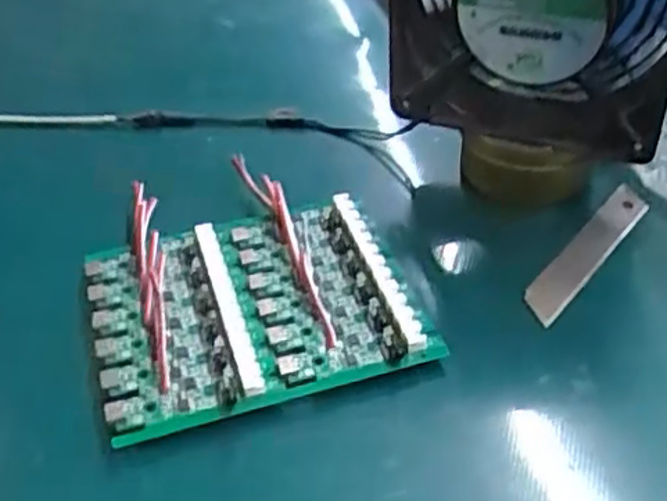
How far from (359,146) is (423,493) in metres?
0.209

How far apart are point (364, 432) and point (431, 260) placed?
136mm

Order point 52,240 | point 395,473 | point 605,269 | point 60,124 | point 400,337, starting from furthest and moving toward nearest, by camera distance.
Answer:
point 52,240, point 60,124, point 605,269, point 400,337, point 395,473

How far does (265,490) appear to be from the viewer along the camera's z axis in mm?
285

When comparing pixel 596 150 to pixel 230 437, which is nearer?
pixel 230 437

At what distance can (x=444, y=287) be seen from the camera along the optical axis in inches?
15.28

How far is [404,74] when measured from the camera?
37.5cm

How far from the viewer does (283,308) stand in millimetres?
336

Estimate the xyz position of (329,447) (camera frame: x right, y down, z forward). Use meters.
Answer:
(-0.001, 0.069, 0.295)

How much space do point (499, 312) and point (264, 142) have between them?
17.2 cm

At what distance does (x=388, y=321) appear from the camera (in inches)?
12.73

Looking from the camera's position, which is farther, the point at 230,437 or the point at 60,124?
the point at 60,124

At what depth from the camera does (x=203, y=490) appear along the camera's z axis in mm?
284

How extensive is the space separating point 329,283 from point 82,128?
7.22 inches

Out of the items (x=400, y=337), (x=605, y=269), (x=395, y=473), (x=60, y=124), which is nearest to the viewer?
(x=395, y=473)

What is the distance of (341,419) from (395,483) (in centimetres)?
3.1

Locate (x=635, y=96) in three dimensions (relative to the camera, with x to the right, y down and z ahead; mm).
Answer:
(125, -64, 347)

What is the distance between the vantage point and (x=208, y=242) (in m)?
0.361

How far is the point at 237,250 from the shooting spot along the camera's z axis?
0.362 meters

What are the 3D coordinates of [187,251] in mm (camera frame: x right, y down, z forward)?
(-62, 1, 362)

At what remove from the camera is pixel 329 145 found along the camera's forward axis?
44.5 centimetres

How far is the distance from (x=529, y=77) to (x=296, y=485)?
190mm
